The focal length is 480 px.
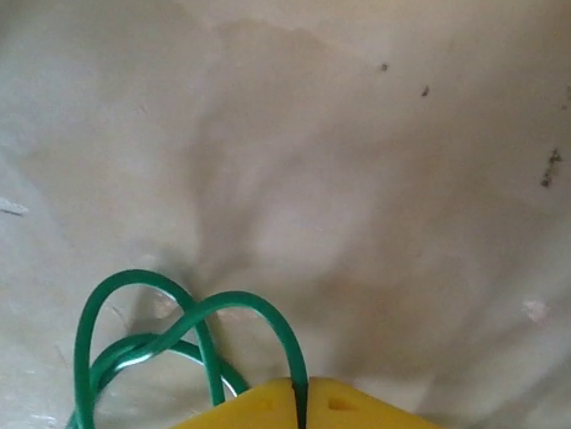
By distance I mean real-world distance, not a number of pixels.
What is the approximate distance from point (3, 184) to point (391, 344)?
0.087m

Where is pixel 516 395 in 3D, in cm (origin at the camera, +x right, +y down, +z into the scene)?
(4.7, 3.7, 9.6)

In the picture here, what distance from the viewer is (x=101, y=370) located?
0.356 ft

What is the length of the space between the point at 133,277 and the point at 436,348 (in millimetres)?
64

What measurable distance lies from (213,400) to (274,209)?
0.146 ft

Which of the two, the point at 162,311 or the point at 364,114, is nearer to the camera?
the point at 364,114

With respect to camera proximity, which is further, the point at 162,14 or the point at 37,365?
the point at 37,365

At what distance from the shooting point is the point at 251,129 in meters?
0.089

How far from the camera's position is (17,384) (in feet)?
0.394

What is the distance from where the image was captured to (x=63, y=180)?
99mm

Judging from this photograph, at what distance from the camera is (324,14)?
8.0cm

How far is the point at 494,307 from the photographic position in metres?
0.091

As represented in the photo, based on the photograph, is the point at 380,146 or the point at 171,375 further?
the point at 171,375

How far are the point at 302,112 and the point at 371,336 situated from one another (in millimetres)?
47

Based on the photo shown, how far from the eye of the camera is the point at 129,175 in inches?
3.78

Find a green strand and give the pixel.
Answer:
(284, 328)

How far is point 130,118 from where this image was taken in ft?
0.302

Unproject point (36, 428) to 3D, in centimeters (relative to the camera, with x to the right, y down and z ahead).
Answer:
(-6.5, 5.5, 12.4)
